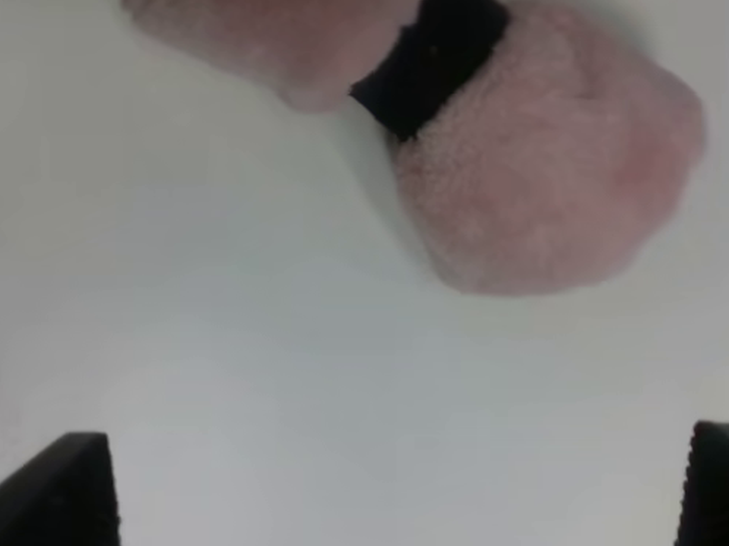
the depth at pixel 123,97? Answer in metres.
0.317m
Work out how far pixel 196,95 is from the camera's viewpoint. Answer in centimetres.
32.2cm
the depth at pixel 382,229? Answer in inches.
13.7in
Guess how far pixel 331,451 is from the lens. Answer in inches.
14.3in
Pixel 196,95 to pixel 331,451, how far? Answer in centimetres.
14.9cm
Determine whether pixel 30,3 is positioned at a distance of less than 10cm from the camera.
no
